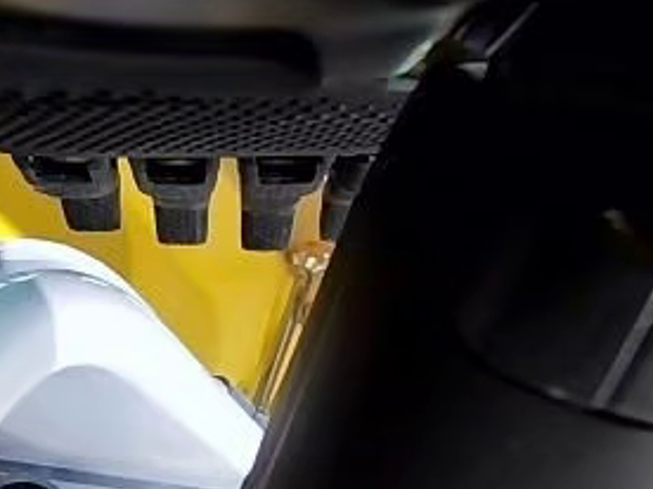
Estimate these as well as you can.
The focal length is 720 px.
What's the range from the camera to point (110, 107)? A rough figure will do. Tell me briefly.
Depth: 7 centimeters.
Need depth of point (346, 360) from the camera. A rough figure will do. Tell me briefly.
Close to 7 centimeters.
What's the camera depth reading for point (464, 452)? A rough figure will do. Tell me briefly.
Maybe 6 centimeters.
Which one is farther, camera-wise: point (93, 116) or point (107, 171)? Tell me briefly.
Point (107, 171) is the farther one.
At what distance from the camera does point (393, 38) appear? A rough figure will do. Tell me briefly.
It's 6 centimeters away.
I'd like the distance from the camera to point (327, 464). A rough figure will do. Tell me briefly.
Around 7 centimeters.
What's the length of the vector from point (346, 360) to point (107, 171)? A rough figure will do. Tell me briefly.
Just about 8 centimeters.
